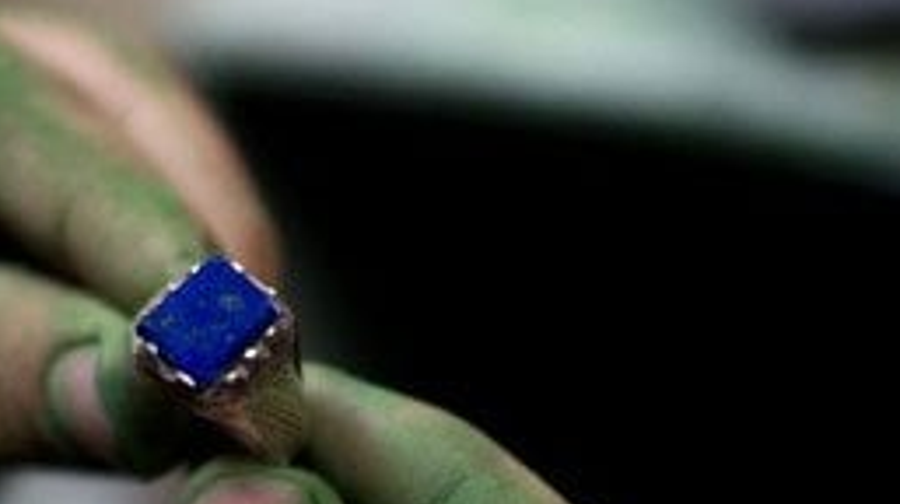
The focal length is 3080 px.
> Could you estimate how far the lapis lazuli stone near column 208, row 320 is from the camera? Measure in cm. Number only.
30.8
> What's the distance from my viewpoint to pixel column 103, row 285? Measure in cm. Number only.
35.4
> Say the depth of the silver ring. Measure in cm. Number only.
30.7
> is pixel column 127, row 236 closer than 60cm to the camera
yes
